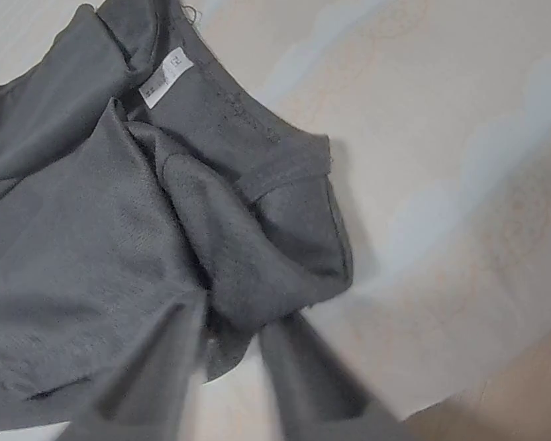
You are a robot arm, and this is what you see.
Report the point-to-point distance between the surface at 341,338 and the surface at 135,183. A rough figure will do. About 11cm
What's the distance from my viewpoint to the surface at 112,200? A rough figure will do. About 16cm
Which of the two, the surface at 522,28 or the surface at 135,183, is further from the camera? The surface at 135,183
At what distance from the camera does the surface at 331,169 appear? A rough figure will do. About 11cm
